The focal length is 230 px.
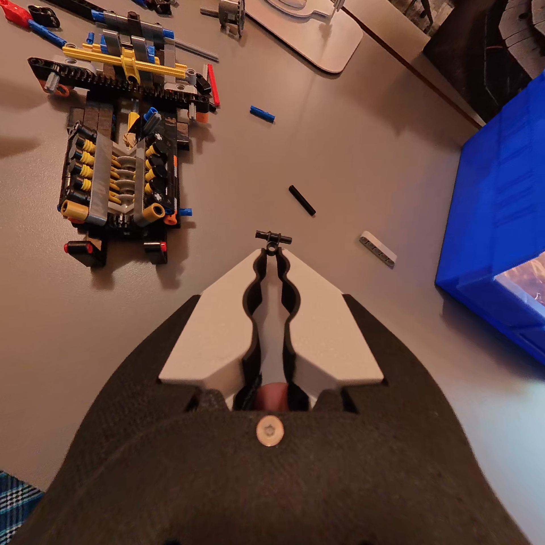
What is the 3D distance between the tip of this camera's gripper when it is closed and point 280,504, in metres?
0.125

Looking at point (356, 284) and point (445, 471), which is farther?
point (356, 284)

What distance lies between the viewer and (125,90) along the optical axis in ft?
0.505

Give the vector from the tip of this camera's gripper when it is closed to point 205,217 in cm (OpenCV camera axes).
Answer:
(-4.8, -2.5, 1.1)

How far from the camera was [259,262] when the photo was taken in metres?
0.119

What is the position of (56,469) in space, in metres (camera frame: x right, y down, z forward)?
(-0.094, 0.086, 0.100)

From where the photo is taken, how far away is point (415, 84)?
352 mm

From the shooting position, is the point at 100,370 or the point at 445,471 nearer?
the point at 445,471

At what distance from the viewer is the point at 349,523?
0.038 m

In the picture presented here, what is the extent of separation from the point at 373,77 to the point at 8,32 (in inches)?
14.71

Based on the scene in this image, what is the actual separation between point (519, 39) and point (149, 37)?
496 mm

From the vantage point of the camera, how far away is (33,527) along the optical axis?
4.0cm

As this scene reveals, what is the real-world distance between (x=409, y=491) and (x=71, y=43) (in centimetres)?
29.1

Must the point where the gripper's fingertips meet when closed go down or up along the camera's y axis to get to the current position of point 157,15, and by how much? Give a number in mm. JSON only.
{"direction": "up", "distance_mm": 225}

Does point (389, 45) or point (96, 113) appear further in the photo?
point (389, 45)

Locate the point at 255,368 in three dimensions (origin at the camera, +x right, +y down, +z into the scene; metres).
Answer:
(-0.006, 0.033, 0.078)

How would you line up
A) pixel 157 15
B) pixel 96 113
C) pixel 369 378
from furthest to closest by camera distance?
1. pixel 157 15
2. pixel 96 113
3. pixel 369 378

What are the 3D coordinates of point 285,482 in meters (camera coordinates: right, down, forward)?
(0.002, 0.039, 0.042)

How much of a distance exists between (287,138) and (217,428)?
9.26 inches

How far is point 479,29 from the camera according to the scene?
1.138 feet

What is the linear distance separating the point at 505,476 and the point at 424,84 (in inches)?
19.59

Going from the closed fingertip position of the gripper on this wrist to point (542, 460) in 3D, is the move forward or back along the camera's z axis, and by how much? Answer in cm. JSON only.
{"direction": "forward", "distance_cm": 3.9}

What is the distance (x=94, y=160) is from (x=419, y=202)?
29.2 cm

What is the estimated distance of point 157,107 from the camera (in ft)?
0.556

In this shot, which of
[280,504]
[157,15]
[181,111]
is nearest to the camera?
[280,504]

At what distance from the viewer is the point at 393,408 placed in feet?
0.188

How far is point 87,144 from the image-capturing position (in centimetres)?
11.9
